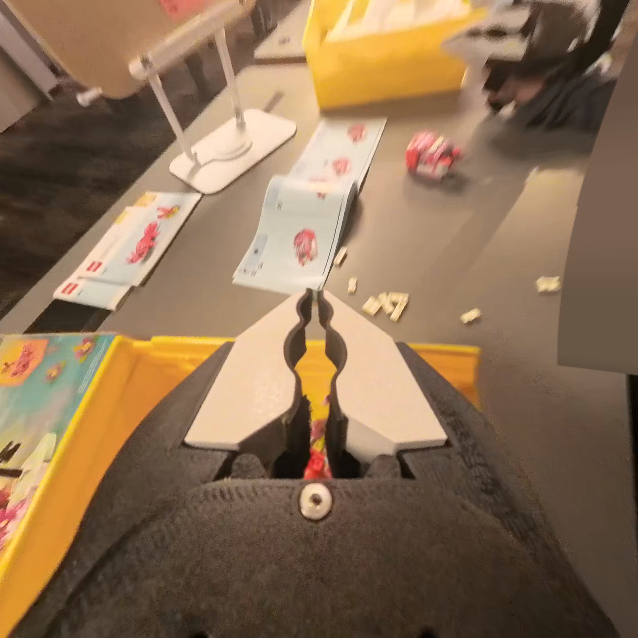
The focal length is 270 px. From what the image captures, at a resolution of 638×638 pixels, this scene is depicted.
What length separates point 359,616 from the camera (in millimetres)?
38

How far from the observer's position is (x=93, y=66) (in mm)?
316

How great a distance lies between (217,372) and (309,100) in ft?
2.20

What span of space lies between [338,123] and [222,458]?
59.6 cm

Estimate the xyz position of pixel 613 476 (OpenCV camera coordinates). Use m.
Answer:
(0.231, 0.124, 0.210)

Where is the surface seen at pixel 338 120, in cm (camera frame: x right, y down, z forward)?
(3.7, -37.5, 50.6)

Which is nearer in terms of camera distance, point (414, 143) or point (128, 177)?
point (414, 143)

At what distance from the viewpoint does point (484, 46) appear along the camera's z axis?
34.0cm

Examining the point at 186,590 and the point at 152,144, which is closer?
the point at 186,590

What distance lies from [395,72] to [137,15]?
387 mm

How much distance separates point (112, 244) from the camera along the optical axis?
440 millimetres

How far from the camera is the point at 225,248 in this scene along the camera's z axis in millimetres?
398

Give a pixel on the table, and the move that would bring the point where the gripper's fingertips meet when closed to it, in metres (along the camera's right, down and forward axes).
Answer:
[193,303], offset (-0.169, -0.005, 0.207)

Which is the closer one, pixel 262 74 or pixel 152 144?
pixel 262 74

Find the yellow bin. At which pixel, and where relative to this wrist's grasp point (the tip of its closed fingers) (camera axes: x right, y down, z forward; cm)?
[179,359], offset (-12.6, 5.1, 8.8)

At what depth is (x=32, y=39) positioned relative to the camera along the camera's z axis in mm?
2604

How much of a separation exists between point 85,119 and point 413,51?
131.01 inches

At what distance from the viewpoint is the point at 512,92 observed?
0.38 meters

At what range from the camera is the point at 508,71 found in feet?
1.14
